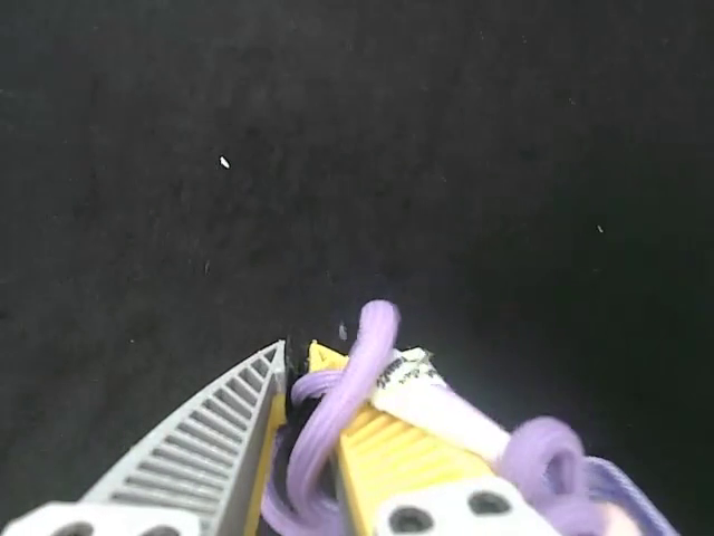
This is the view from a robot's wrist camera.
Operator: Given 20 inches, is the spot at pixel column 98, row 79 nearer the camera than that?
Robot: yes
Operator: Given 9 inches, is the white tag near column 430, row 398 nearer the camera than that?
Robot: yes
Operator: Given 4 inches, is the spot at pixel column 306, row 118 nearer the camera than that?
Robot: no
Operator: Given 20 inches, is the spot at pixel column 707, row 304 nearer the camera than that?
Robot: yes
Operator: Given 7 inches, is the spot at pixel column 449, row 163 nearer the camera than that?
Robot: no
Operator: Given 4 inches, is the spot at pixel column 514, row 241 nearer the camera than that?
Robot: no
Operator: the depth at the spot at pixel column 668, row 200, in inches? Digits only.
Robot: 10.2
